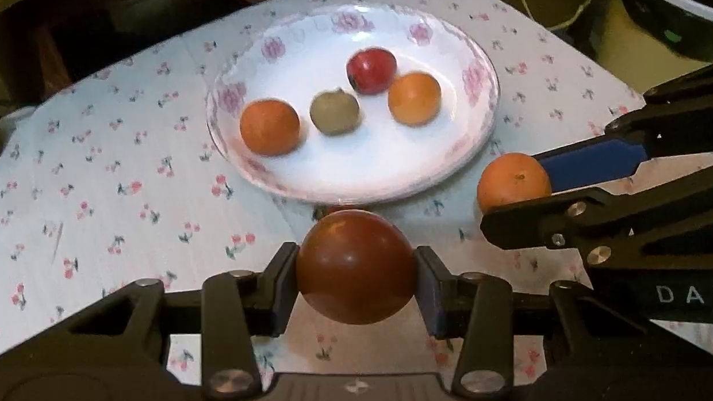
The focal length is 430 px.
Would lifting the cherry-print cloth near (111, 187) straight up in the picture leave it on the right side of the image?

no

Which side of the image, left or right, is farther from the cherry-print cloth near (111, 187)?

right

